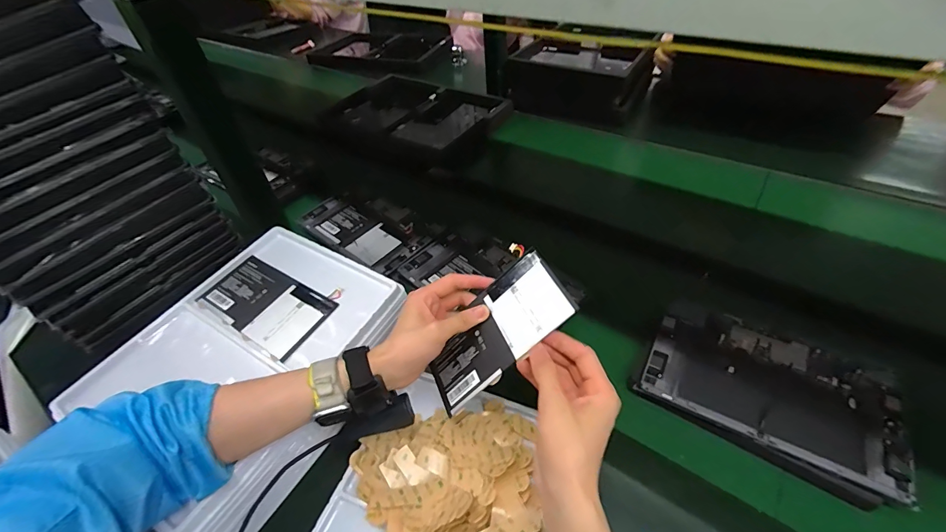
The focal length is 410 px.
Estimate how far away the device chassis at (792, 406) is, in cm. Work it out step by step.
Edge pixels: (654, 337), (913, 468)
Real size: about 34.4 cm
Size in pixels = sqrt((913 - 654)^2 + (468 - 337)^2) = 290 px
Distance = focal length * real size / size in pixels = 410 * 34.4 / 290 = 48.6 cm
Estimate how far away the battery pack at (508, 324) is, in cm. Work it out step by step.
Edge pixels: (435, 379), (557, 278)
Real size: about 16.2 cm
Size in pixels = sqrt((557 - 435)^2 + (379 - 278)^2) = 158 px
Distance = focal length * real size / size in pixels = 410 * 16.2 / 158 = 42.0 cm
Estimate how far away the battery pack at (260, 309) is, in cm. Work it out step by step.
Edge pixels: (228, 273), (311, 334)
Real size: about 13.2 cm
Size in pixels = sqrt((311 - 228)^2 + (334 - 273)^2) = 103 px
Distance = focal length * real size / size in pixels = 410 * 13.2 / 103 = 52.5 cm
